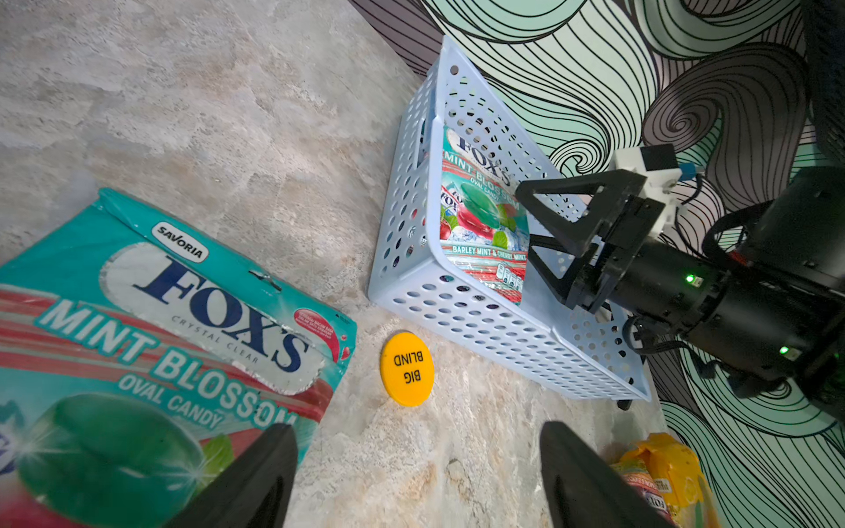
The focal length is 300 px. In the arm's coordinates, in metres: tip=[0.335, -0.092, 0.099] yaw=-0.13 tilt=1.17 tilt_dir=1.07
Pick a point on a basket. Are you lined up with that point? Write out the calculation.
Basket: pixel (564, 347)
Where the gripper would land if lowered vertically: (299, 448)
Gap right in the picture ≈ 0.174 m
Gap up in the picture ≈ 0.068 m
Picture right, in the arm's axes = (cos(yaw), sin(yaw)) = (cos(-0.13), sin(-0.13)) = (0.992, -0.130)
Picture up, in the arm's axes = (-sin(yaw), cos(yaw)) = (0.130, 0.992)
Move = gap right * picture right + gap up * picture up = 0.174 * (0.992, -0.130) + 0.068 * (0.130, 0.992) = (0.181, 0.045) m
Goal = tip + move = (0.335, -0.092) + (0.181, 0.045) = (0.516, -0.047) m
Distance to move = sqrt(0.181^2 + 0.045^2) = 0.187 m
Lined up (within 0.02 m)? 0.187 >= 0.02, so no
